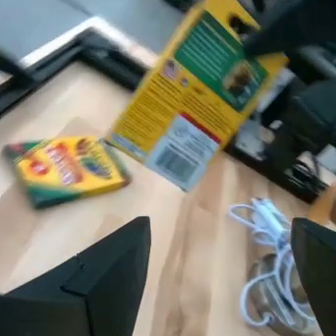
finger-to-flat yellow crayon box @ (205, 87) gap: 11.9 centimeters
